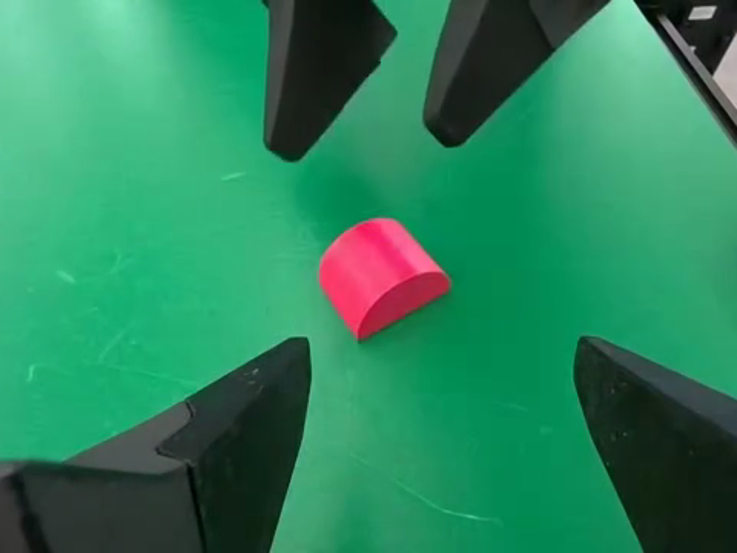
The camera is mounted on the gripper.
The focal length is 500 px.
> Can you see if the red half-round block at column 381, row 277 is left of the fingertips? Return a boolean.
True
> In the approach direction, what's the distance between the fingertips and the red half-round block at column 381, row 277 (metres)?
Approximately 0.052 metres
